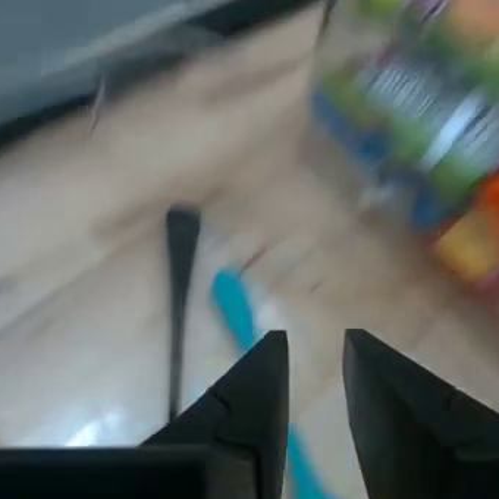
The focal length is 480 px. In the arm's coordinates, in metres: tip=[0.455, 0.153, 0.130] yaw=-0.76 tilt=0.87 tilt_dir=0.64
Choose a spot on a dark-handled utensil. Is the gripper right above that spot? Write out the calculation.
Dark-handled utensil: at (182, 220)
Going straight down, the gripper lands at: (243, 447)
Error right in the picture ≈ -0.041 m
Error up in the picture ≈ 0.123 m
Picture right, in the arm's axes = (cos(yaw), sin(yaw)) = (cos(-0.76), sin(-0.76)) = (0.725, -0.689)
Picture up, in the arm's axes = (-sin(yaw), cos(yaw)) = (0.689, 0.725)
Move = error right · picture right + error up · picture up = -0.041 · (0.725, -0.689) + 0.123 · (0.689, 0.725) = (0.055, 0.117) m
Target = tip + move = (0.455, 0.153) + (0.055, 0.117) = (0.510, 0.270) m
Distance to move = √(0.055² + 0.117²) = 0.129 m
Lined up (within 0.02 m)? 0.129 ≥ 0.02, so no
